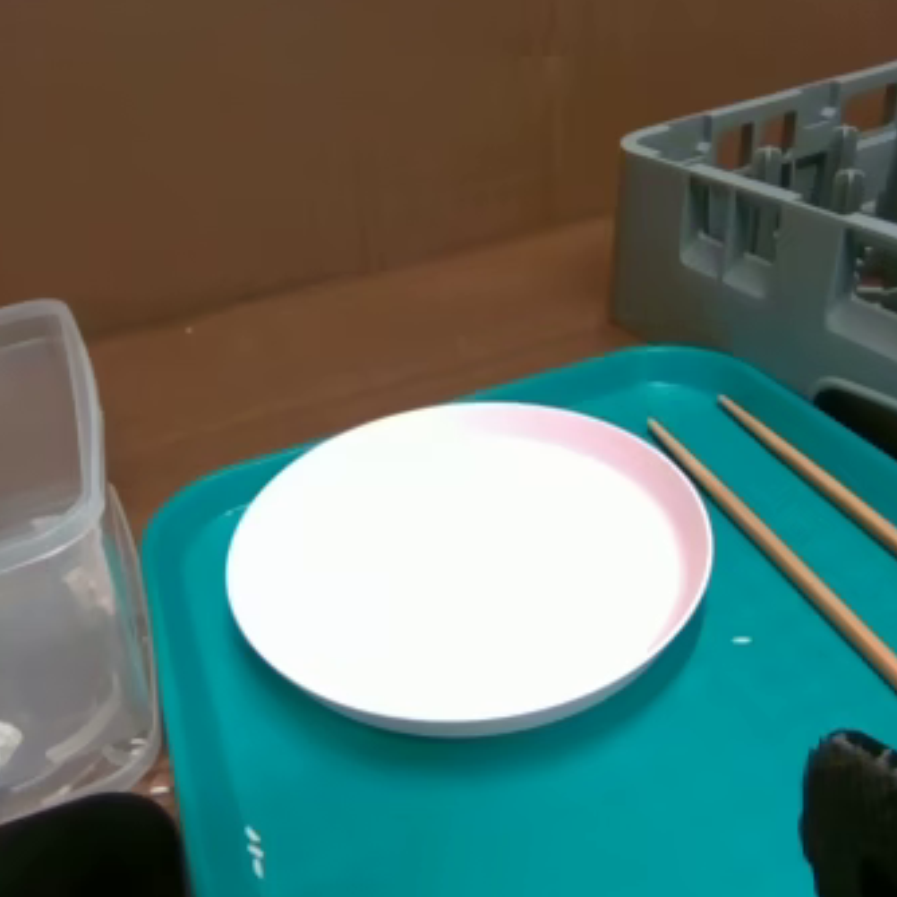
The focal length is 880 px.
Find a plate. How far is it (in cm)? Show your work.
Location: (471, 551)
Endpoints: (226, 569), (710, 569)
Apparent size = 710 - 226 = 484 px
Actual size ~ 18.4 cm
Distance = focal length * actual size / apparent size = 880 * 18.4 / 484 = 33.5 cm
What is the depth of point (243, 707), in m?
0.312
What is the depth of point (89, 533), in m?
0.242
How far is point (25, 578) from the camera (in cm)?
23.8
